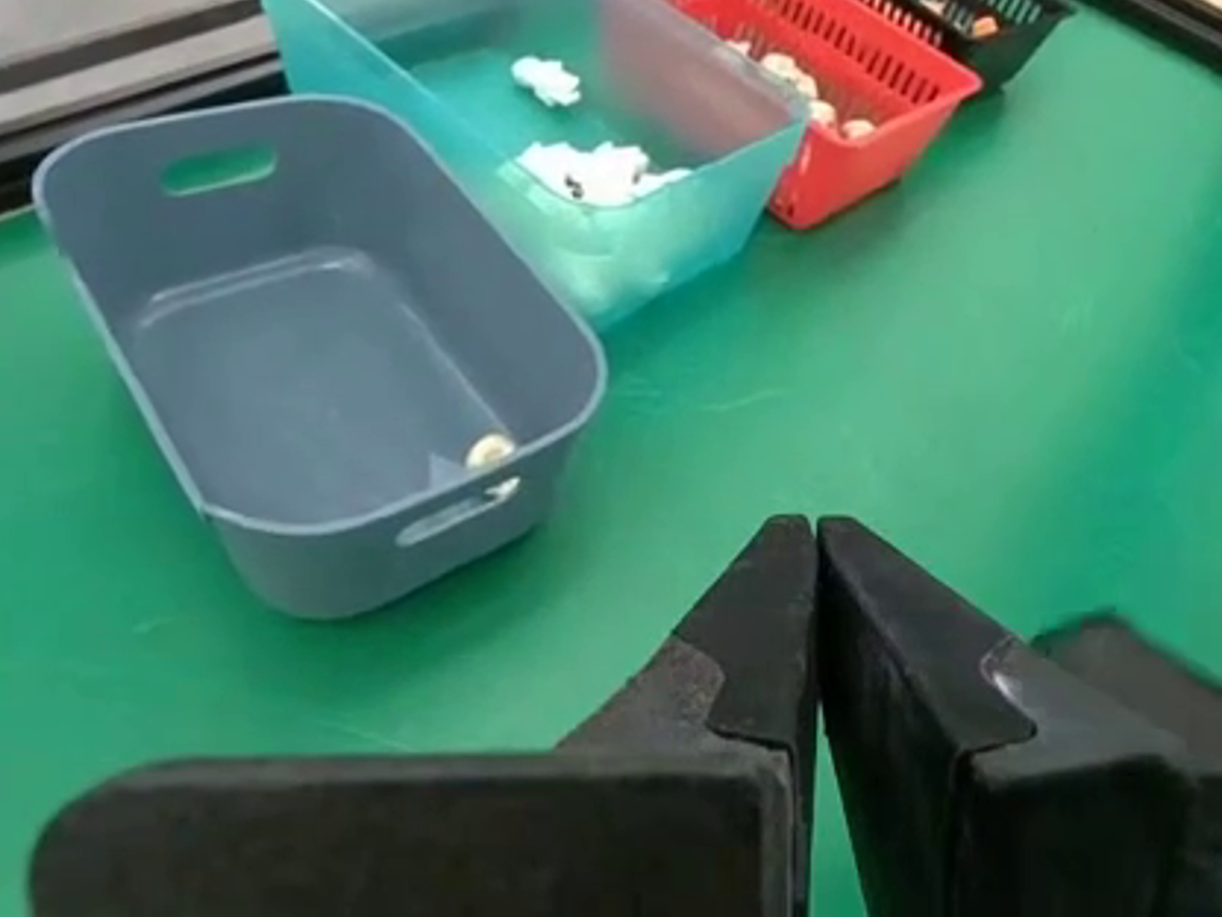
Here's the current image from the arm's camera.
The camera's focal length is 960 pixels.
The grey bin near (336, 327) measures 11.3 cm across.
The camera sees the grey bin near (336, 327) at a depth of 30.9 cm.
